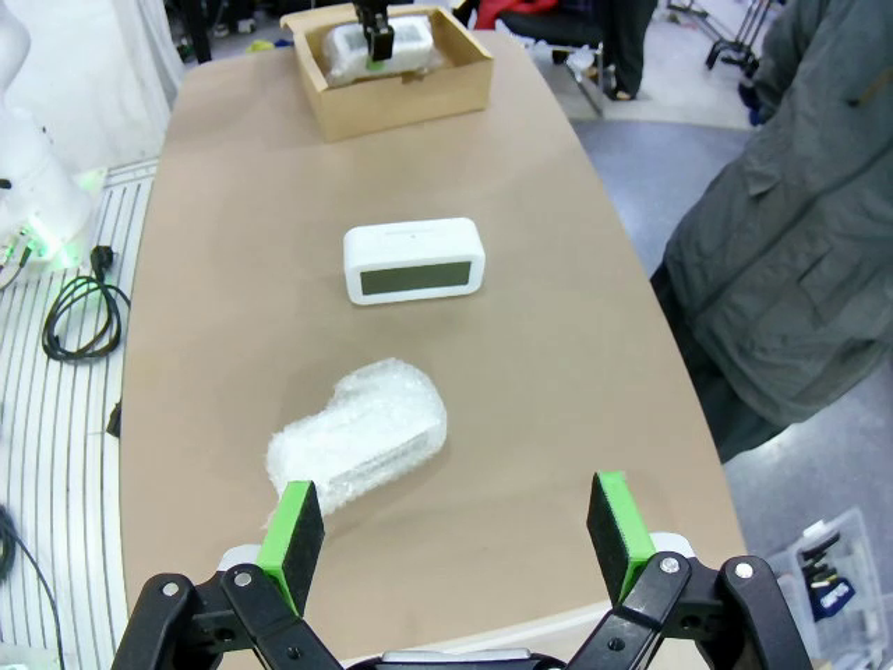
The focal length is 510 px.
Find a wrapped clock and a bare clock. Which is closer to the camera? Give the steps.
Wrapped clock: pixel (360, 437), depth: about 37.7 cm
Bare clock: pixel (415, 260), depth: about 47.0 cm
Compare the depths: 37.7 < 47.0
Answer: wrapped clock
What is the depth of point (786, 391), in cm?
56.3
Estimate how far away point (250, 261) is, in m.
0.539
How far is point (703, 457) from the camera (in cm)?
46.9
